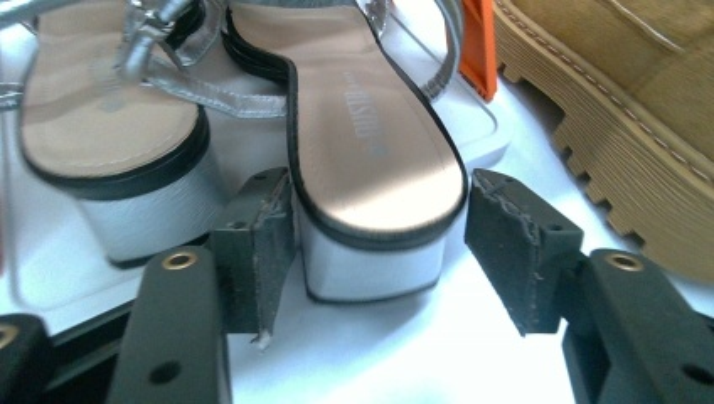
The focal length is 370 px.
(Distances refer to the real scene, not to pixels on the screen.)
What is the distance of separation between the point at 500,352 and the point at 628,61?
0.138 metres

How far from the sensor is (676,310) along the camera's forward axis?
6.0 cm

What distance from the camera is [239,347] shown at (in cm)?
13.4

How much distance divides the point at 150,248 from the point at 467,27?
189 mm

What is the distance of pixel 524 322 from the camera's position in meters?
0.086

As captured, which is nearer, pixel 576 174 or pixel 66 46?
pixel 66 46

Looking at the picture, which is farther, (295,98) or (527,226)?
(295,98)

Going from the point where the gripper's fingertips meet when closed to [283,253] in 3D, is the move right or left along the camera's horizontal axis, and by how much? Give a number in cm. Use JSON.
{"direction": "left", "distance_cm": 2.9}

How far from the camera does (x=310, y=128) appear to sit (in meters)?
0.121

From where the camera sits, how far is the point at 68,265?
136 mm

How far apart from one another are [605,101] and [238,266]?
18.0 centimetres

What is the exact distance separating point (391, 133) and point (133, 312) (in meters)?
0.088

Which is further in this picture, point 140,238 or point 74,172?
point 140,238

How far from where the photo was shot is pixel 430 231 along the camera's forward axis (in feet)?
0.330

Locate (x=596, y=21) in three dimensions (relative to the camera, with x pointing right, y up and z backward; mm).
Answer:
(114, 86, -172)

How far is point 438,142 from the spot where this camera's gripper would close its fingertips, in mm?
28

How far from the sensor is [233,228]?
3.07 inches

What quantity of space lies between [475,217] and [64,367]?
0.325 ft

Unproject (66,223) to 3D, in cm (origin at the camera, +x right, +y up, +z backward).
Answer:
(-11.6, -0.8, -14.5)

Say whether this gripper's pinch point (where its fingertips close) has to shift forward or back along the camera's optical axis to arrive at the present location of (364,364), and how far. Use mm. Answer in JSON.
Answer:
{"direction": "forward", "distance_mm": 24}

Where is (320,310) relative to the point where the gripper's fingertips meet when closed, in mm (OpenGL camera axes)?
(-24, -41, -33)

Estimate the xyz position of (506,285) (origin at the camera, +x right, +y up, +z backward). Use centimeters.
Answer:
(3.8, -2.1, -9.3)

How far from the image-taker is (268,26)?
0.191 meters

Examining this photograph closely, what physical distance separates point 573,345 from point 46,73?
0.578ft

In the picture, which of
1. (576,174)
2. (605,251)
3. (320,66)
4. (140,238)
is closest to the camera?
(605,251)

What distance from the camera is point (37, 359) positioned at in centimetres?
6.0

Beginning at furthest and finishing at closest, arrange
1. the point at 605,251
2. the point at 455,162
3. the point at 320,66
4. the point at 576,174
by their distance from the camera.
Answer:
1. the point at 576,174
2. the point at 320,66
3. the point at 455,162
4. the point at 605,251
